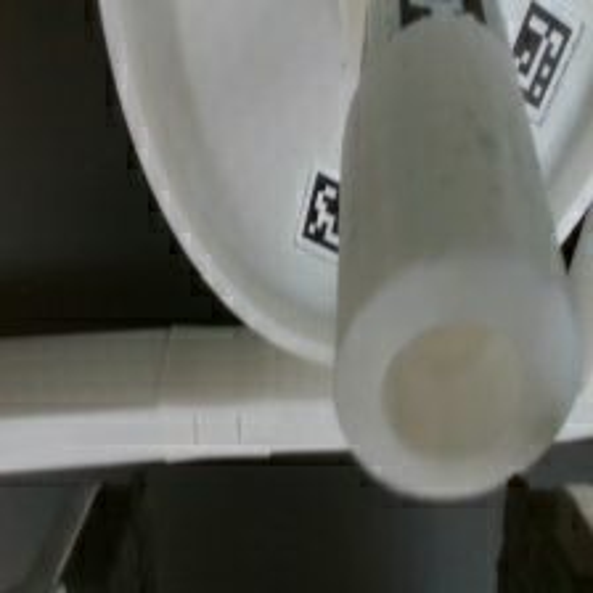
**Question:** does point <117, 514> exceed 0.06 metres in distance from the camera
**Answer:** Yes.

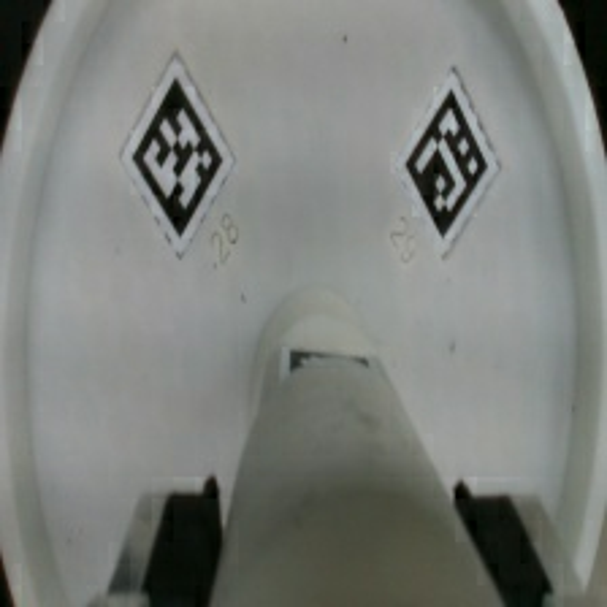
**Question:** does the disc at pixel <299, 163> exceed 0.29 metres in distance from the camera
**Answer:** No.

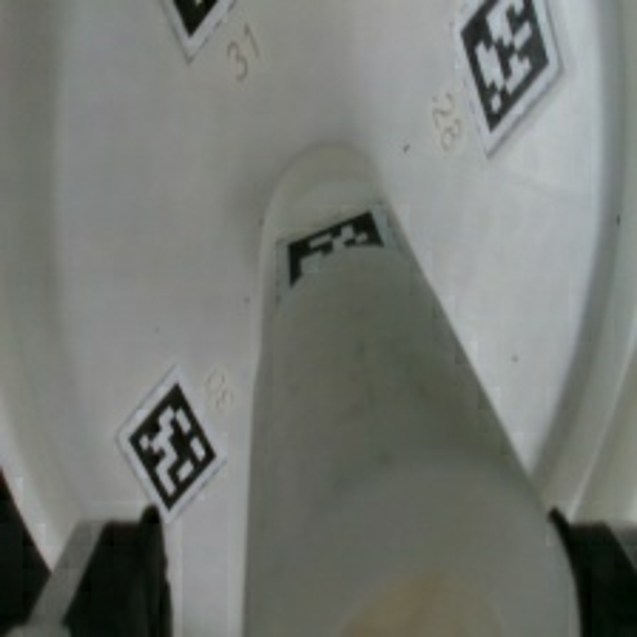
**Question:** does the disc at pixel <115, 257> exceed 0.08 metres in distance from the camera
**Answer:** Yes.

